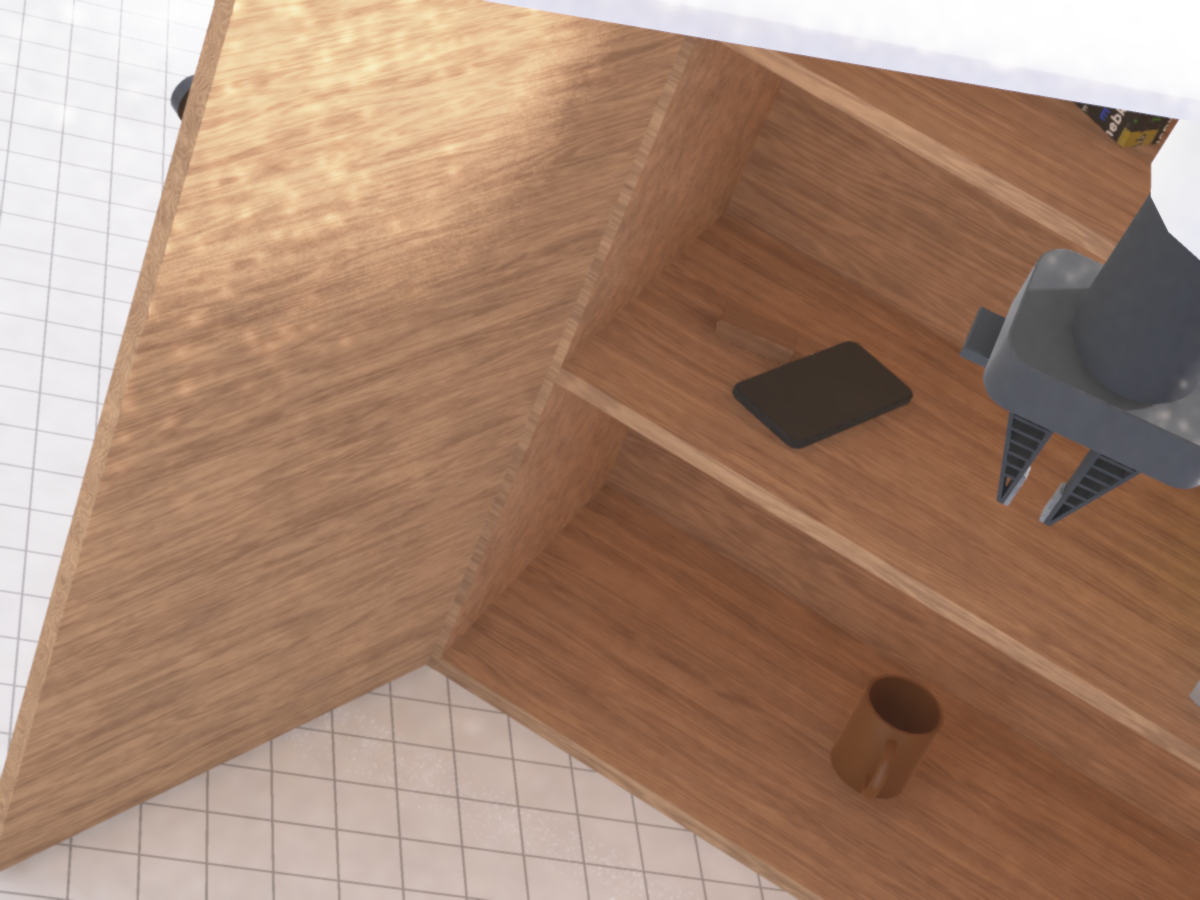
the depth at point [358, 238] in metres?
1.55 m or so.

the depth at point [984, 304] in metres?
2.02 m or so.

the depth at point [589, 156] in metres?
1.69 m or so.

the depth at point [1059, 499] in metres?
0.86 m or so.

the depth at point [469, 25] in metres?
1.48 m or so.

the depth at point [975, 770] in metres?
2.14 m or so.

